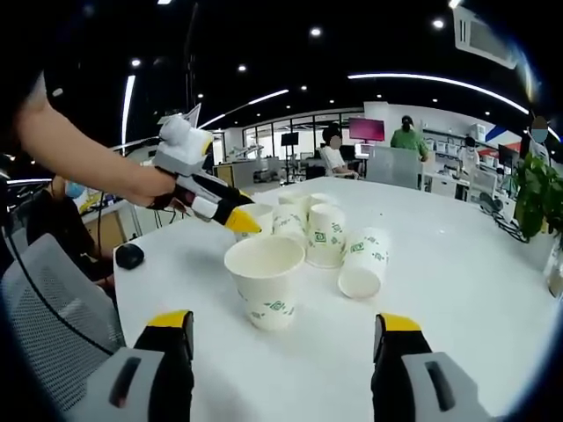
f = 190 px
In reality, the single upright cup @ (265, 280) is 5.4 cm wide.
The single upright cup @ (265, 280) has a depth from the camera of 13.9 cm.
